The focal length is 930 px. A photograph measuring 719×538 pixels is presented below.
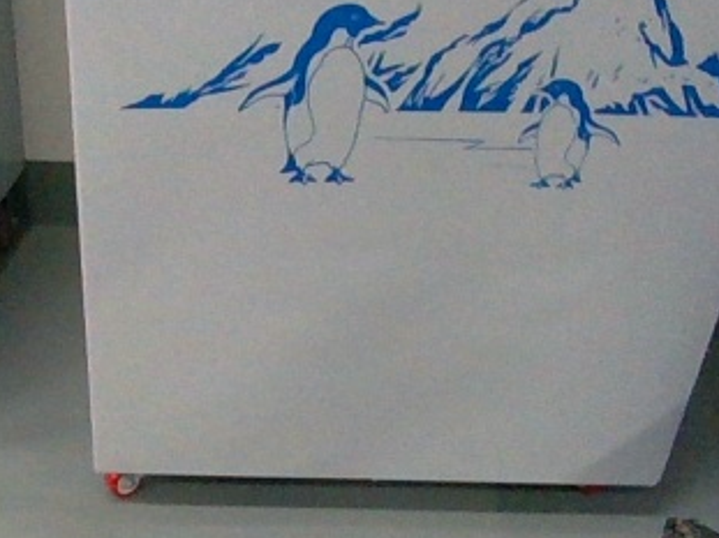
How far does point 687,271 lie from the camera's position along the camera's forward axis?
0.721 metres

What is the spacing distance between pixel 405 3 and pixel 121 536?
1.574ft

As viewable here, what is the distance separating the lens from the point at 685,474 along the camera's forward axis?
0.921m

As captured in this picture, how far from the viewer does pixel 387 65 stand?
62.4 cm

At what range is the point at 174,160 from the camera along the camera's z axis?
2.096 feet

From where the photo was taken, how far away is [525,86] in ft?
2.096

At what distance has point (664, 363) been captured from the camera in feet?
2.513

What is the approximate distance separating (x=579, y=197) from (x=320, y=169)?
181 mm

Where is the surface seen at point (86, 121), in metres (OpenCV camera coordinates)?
(-0.186, -0.101, 0.619)

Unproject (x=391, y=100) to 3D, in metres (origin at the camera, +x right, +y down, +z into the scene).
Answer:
(0.019, -0.111, 0.634)

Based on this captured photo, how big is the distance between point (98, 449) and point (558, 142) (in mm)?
436

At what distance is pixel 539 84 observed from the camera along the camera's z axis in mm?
639

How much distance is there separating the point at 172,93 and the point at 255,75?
0.186ft

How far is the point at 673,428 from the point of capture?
0.800m

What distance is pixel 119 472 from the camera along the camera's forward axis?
0.766m

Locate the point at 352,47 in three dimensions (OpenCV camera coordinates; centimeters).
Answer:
(-0.6, -14.2, 61.7)
